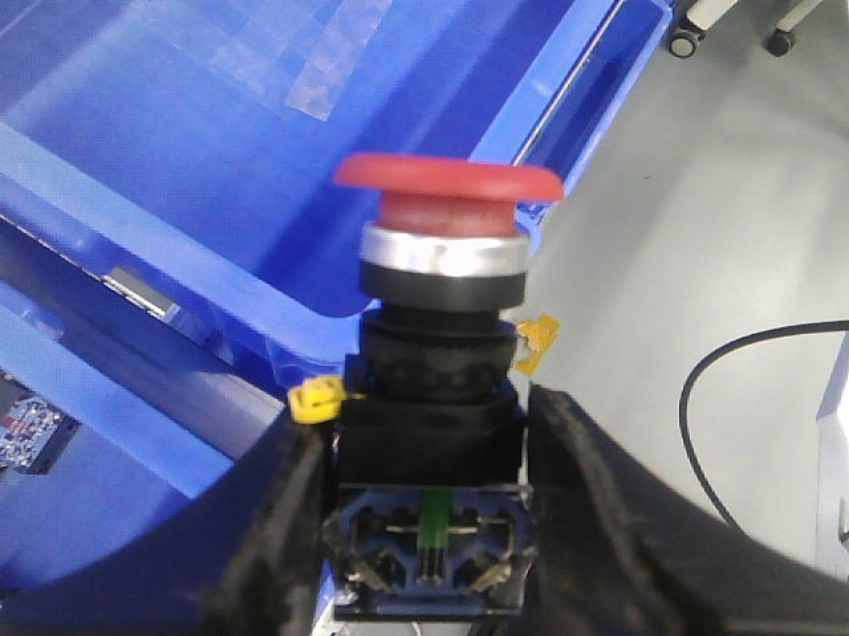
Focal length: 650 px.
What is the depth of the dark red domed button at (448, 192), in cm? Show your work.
Actual size ≈ 1.2 cm
Endpoints: (445, 236), (451, 159)
Size in pixels = √((451 − 445)² + (236 − 159)²) = 77 px
Depth = focal length × actual size ÷ size in pixels = 650 × 1.2 ÷ 77 = 10.1 cm
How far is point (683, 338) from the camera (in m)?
1.32
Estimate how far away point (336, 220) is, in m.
0.42
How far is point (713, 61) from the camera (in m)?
1.60
